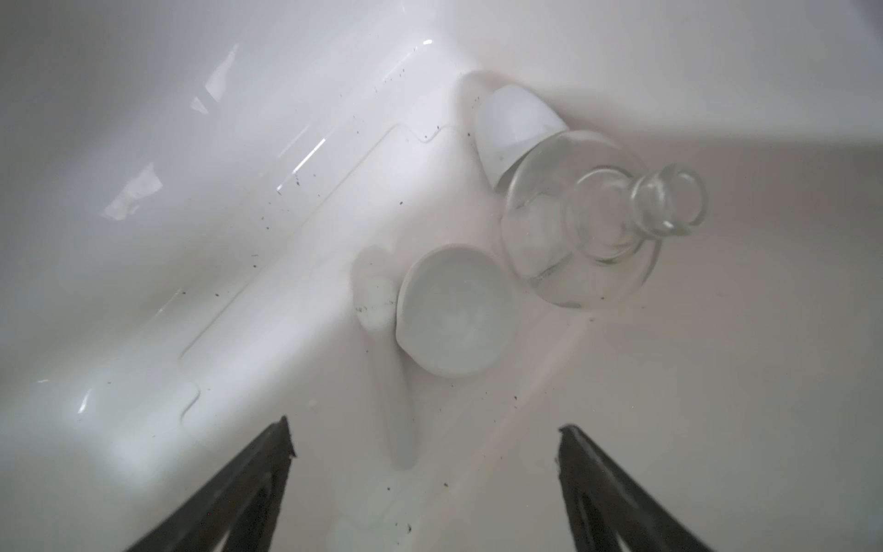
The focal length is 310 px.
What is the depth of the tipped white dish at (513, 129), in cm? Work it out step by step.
Actual span ≈ 3.9 cm
Edge pixels: (477, 153), (542, 100)
Span in the image = √((542 − 477)² + (153 − 100)²) = 84 px
Distance from the camera = focal length × actual span / span in the image = 310 × 3.9 / 84 = 14.4 cm
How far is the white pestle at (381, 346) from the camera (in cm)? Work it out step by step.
Actual span ≈ 12.0 cm
Edge pixels: (368, 247), (397, 465)
Span in the image = √((397 − 368)² + (465 − 247)²) = 220 px
Distance from the camera = focal length × actual span / span in the image = 310 × 12.0 / 220 = 16.9 cm
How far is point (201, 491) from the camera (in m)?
0.068
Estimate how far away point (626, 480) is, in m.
0.069
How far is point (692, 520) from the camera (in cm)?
11.8
